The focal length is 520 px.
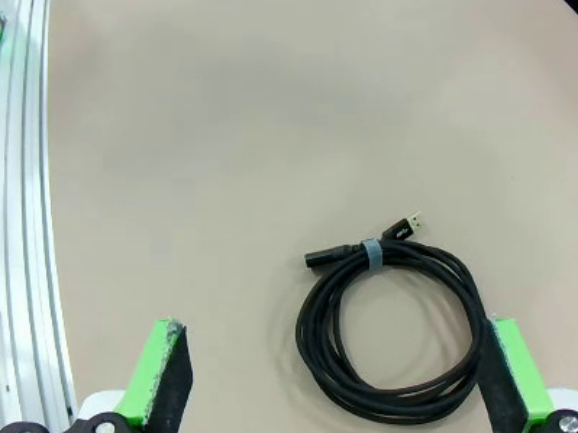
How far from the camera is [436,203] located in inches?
16.29

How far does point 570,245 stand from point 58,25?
612 millimetres

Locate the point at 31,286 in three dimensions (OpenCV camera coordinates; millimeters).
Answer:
(-309, 84, 575)

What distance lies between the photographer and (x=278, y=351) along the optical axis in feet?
1.21

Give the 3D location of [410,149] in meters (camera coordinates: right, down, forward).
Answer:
(0.104, -0.057, 0.441)

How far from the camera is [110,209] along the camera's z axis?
0.44 metres

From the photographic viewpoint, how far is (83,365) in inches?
14.73

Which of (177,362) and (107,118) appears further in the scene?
(107,118)

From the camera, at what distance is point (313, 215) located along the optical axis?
0.42 meters

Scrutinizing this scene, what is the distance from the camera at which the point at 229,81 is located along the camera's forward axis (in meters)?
0.50

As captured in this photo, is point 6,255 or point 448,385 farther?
point 6,255

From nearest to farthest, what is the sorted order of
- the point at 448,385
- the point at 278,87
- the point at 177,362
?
the point at 177,362, the point at 448,385, the point at 278,87

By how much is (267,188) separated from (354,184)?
0.07 m

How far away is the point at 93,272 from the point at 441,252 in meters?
0.28

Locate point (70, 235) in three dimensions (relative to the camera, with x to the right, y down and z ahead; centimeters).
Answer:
(-19.1, 1.7, 43.2)

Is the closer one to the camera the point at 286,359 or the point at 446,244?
the point at 286,359

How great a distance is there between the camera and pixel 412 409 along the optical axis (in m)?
0.32

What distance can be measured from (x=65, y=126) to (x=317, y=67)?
0.855 feet

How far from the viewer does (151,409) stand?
0.333ft

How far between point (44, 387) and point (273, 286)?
31.5 centimetres

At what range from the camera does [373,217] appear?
41.4 centimetres

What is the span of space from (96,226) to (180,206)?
0.08 metres

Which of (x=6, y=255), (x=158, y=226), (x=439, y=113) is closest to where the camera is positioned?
(x=158, y=226)
